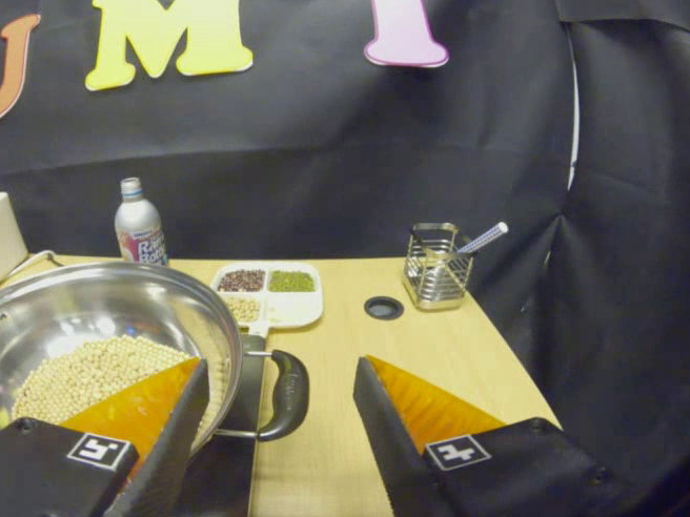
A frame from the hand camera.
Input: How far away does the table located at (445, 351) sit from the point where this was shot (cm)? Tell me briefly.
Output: Somewhere near 38.2cm.
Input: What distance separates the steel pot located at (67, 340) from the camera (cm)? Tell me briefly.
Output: Its depth is about 23.9cm.
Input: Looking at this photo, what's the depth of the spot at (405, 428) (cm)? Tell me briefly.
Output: 9.4cm from the camera.
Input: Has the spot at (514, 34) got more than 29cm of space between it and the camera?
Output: yes
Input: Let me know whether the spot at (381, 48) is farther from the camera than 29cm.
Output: yes
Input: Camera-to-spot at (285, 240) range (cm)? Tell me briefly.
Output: Somewhere near 69.5cm.
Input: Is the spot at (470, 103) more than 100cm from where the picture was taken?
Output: no
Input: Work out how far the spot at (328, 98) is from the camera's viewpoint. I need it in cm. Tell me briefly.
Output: 57.0cm.
